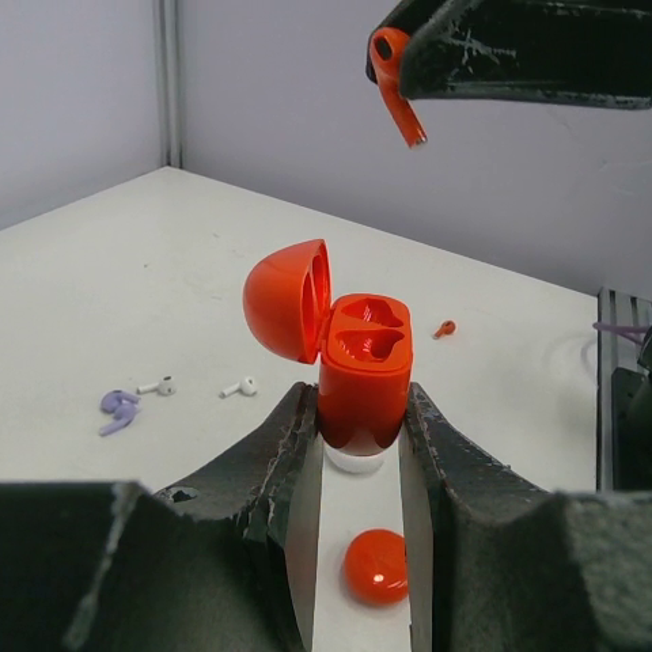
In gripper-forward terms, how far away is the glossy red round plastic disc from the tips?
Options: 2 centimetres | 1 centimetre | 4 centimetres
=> 2 centimetres
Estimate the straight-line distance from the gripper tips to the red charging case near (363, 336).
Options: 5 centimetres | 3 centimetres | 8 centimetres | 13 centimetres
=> 3 centimetres
